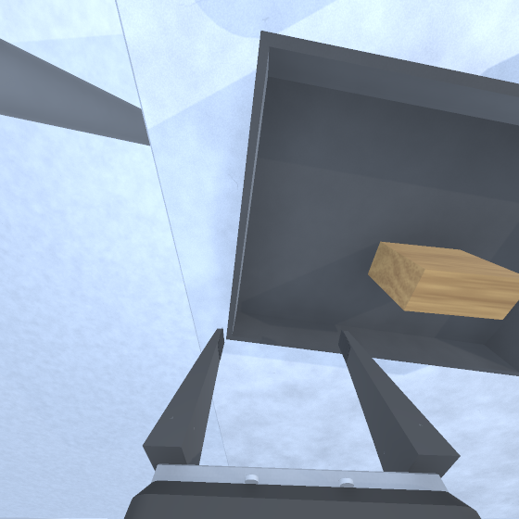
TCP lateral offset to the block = Right 4 in.
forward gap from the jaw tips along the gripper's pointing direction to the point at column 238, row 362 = 2 in.
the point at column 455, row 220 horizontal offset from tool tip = Right 6 in.
